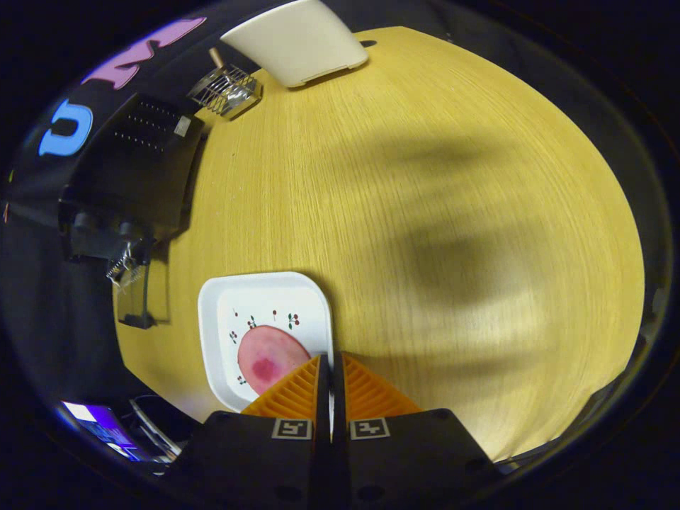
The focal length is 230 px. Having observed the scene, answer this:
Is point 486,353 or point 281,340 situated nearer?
point 486,353

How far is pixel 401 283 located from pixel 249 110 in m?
0.341

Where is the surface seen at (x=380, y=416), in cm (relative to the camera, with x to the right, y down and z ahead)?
(1.7, 7.5, 7.1)

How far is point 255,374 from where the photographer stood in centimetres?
17.2

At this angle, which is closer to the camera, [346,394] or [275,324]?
[346,394]

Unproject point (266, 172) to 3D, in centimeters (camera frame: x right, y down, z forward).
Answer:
(-7.4, -9.7, 21.4)

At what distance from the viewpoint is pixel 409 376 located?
5.39 inches

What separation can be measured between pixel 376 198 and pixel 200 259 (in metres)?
0.216

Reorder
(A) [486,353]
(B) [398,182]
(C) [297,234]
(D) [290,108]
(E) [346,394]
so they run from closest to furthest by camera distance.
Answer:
(E) [346,394] < (A) [486,353] < (B) [398,182] < (C) [297,234] < (D) [290,108]

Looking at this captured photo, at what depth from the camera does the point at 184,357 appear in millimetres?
250

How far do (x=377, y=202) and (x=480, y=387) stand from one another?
0.172 meters

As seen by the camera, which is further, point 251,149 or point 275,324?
point 251,149

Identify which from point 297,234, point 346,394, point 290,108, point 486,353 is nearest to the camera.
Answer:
point 346,394

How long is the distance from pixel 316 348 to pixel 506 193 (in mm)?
188

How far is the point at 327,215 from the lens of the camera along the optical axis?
0.581ft

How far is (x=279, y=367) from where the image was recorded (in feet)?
0.540

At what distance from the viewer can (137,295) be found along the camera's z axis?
311 millimetres

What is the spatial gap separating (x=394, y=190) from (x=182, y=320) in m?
0.313

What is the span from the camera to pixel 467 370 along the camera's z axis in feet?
0.398

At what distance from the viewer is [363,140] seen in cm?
17.4

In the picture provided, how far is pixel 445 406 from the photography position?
0.121 meters

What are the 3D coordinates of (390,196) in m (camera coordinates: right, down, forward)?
(0.036, -0.048, 0.158)

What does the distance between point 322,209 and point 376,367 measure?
144 mm
